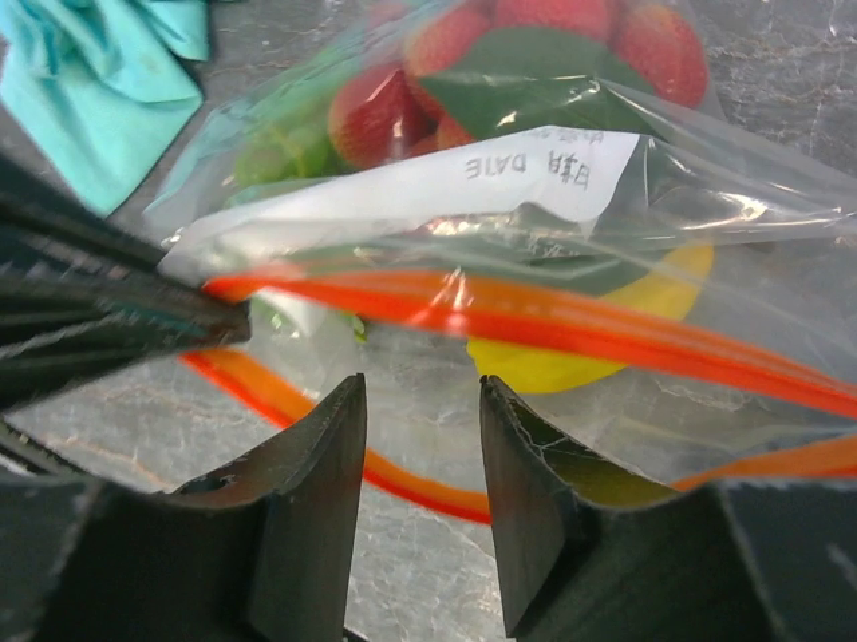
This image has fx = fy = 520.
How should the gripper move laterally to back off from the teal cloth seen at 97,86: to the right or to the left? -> right
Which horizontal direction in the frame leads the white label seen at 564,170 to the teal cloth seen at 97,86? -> left
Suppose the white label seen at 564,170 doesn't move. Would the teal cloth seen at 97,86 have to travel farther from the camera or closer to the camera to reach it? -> closer
